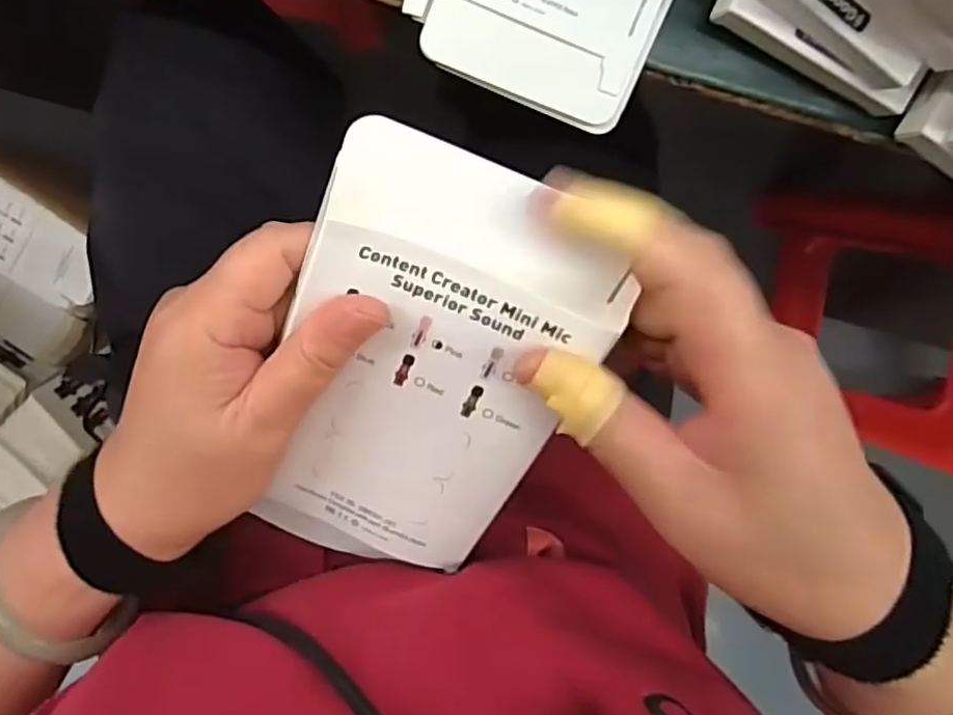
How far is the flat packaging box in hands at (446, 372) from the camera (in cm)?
24.5
